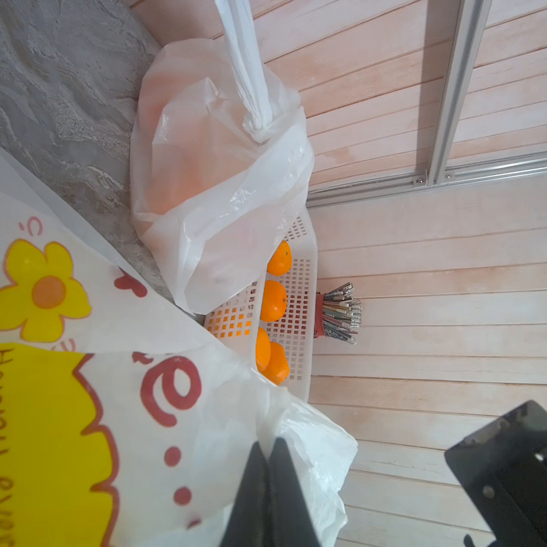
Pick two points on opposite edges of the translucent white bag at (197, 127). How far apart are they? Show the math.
Physical size ~ 23.3 cm
Endpoints: (158, 55), (269, 258)
Size in pixels = sqrt((269 - 158)**2 + (258 - 55)**2) = 231 px
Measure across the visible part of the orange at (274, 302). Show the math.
Physical size ~ 7.2 cm
Endpoints: (272, 321), (277, 282)
Size in pixels = sqrt((277 - 272)**2 + (321 - 282)**2) = 39 px
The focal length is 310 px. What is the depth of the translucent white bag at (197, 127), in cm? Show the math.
Depth = focal length * physical size / size in pixels = 310 * 23.3 / 231 = 31.3 cm
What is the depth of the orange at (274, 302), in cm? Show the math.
Depth = focal length * physical size / size in pixels = 310 * 7.2 / 39 = 57.2 cm
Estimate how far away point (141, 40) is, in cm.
36.2
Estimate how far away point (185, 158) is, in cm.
30.5
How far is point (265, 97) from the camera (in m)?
0.232
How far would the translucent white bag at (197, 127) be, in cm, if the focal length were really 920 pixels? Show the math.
Depth = focal length * physical size / size in pixels = 920 * 23.3 / 231 = 92.8 cm
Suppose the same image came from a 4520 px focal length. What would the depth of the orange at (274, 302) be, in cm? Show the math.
Depth = focal length * physical size / size in pixels = 4520 * 7.2 / 39 = 834.5 cm
